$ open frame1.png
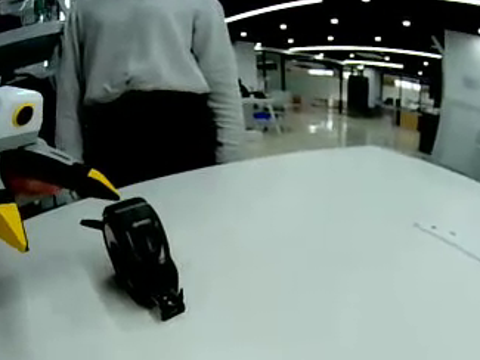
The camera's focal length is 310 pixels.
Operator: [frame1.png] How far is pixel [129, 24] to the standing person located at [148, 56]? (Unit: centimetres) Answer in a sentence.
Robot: A string stretched from pixel [129, 24] to the standing person located at [148, 56] would measure 11.7 cm.
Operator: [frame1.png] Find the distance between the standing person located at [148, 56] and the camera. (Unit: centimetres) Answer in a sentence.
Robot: Measured from the camera, the standing person located at [148, 56] is 75.6 cm away.
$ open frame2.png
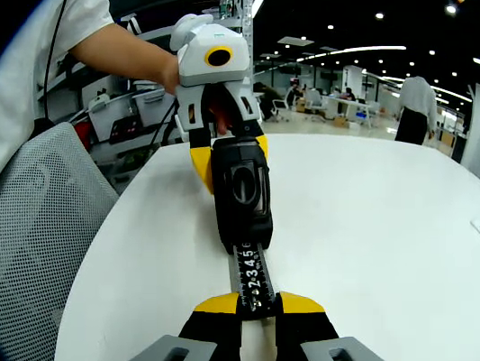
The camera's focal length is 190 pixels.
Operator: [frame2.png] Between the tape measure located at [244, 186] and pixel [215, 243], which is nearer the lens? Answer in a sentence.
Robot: Of pixel [215, 243] and the tape measure located at [244, 186], the shallower in depth is the tape measure located at [244, 186].
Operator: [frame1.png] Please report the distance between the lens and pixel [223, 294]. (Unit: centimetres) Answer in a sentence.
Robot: The distance between the lens and pixel [223, 294] is 27.4 cm.
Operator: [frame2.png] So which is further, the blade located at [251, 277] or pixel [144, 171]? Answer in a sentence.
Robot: Between the blade located at [251, 277] and pixel [144, 171], the object deeper in the scene is pixel [144, 171].
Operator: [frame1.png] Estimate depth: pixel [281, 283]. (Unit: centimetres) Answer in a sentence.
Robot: Pixel [281, 283] lies at roughly 28.4 cm from the camera.
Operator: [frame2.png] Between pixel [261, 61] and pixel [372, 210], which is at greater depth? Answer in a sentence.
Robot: From the camera's viewpoint, the farther of pixel [261, 61] and pixel [372, 210] is pixel [261, 61].
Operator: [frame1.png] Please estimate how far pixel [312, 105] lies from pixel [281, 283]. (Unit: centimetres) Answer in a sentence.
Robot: The real-world distance between pixel [312, 105] and pixel [281, 283] is approximately 602.9 cm.
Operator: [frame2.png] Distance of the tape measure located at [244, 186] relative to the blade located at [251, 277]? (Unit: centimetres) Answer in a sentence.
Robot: In the real scene, the blade located at [251, 277] and the tape measure located at [244, 186] are separated by 7.0 cm, point to point.
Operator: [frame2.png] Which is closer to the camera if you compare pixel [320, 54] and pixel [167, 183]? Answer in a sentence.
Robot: Of pixel [167, 183] and pixel [320, 54], the one nearer the lens is pixel [167, 183].
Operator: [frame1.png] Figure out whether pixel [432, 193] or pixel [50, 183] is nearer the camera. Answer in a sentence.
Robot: From the camera's viewpoint, the closer of pixel [50, 183] and pixel [432, 193] is pixel [50, 183].
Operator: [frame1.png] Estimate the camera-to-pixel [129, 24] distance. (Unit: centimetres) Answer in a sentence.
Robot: Measured from the camera, pixel [129, 24] is 73.6 cm away.
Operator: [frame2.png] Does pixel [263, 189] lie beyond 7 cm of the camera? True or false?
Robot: true
